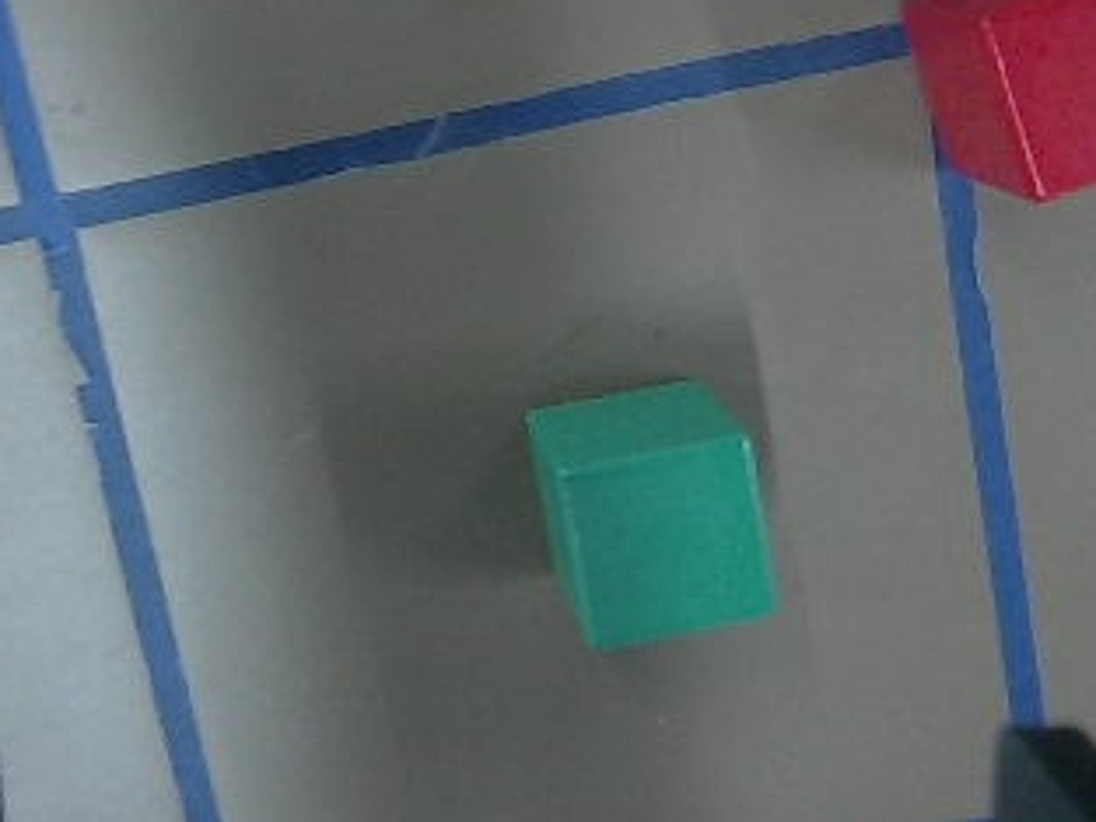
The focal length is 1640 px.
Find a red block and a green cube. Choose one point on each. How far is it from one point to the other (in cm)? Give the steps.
Red block: at (1062, 75), depth ≈ 38.6 cm
Green cube: at (649, 487), depth ≈ 39.9 cm
Offset across the image ≈ 13.8 cm
Depth offset = 39.9 - 38.6 = 1.3 cm
Straight-line distance = √(offset across the image² + depth offset²) = √(13.8² + 1.3²) = 13.9 cm
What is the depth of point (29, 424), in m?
0.441
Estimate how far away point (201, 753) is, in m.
0.468
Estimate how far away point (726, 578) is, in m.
0.405
